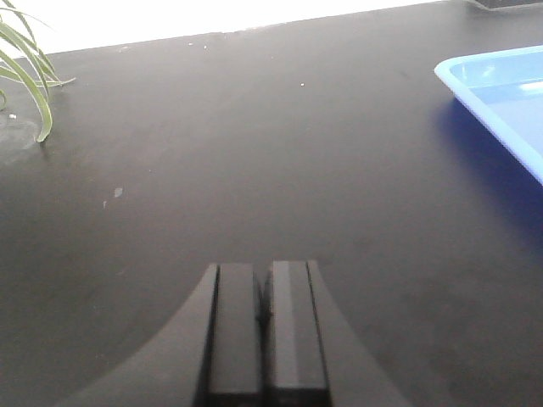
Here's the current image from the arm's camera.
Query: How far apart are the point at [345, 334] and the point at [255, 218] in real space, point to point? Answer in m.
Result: ~0.25 meters.
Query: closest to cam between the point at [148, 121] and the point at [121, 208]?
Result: The point at [121, 208].
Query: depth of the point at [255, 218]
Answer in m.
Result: ~0.33 meters.
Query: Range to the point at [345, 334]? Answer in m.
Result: ~0.08 meters.
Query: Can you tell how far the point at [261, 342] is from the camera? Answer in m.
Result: ~0.08 meters.
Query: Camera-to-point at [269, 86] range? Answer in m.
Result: ~0.55 meters.
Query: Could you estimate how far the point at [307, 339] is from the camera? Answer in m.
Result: ~0.08 meters.
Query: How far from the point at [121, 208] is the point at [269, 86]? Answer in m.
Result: ~0.27 meters.
